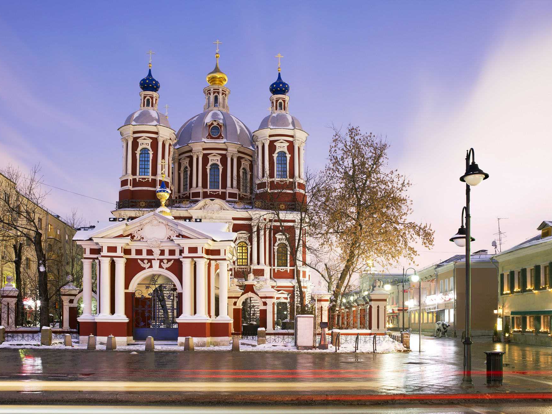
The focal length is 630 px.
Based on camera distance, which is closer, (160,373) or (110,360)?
(160,373)

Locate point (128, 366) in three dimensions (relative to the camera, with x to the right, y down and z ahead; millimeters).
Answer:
(-4545, 4907, 19211)

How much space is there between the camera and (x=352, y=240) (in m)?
35.6

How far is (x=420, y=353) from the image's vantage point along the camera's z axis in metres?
27.2

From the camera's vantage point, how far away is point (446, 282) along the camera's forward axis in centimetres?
5713

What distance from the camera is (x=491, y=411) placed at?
11667 millimetres

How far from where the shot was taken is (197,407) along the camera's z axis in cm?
1163

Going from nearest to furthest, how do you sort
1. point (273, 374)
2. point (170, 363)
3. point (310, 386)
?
point (310, 386) → point (273, 374) → point (170, 363)

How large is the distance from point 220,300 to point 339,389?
18446 millimetres

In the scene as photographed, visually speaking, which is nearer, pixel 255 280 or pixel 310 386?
pixel 310 386

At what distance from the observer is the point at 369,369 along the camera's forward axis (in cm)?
1875

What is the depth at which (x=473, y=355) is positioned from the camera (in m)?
26.8

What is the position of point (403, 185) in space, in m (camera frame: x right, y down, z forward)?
(7.44, -1.28, 36.66)

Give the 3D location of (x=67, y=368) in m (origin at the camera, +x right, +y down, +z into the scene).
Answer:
(-6.17, 4.77, 18.43)

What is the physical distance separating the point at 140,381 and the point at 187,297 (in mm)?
15645

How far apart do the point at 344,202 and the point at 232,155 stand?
20176mm

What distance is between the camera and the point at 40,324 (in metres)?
42.2

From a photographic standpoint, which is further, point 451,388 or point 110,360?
point 110,360

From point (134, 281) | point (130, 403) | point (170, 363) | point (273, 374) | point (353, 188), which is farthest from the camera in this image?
point (353, 188)

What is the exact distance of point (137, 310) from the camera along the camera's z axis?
3159 cm

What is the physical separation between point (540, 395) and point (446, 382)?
2.40 metres

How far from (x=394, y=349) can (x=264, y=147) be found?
28.2m

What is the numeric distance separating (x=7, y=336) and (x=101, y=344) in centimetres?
620
